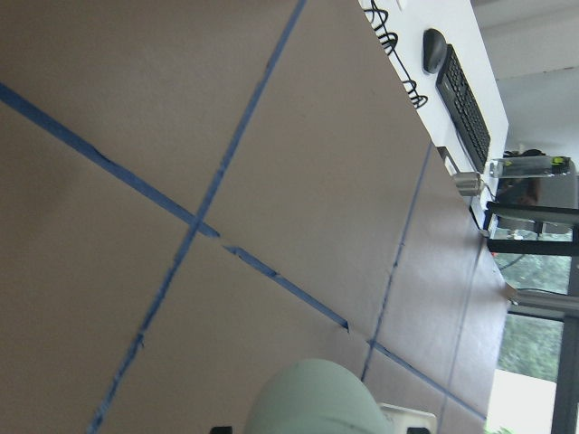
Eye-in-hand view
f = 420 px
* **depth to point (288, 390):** 0.169 m.
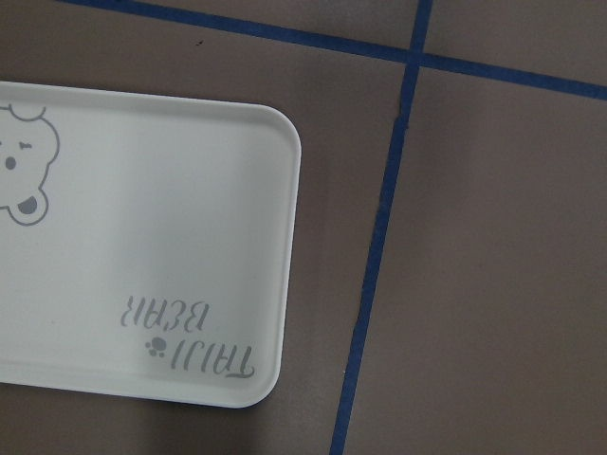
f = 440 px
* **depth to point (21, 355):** 0.338 m.
